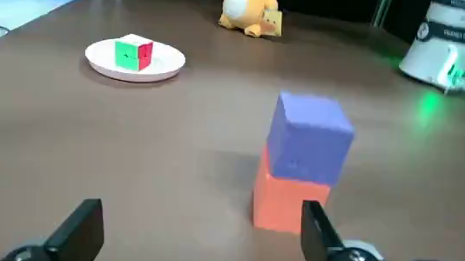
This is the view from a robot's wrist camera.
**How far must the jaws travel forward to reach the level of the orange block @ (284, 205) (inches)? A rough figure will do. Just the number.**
6

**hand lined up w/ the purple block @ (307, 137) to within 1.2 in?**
Nope

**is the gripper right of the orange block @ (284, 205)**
Nope

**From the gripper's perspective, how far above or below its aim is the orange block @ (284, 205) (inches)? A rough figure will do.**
3 down

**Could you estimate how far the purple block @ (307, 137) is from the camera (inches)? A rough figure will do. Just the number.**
11

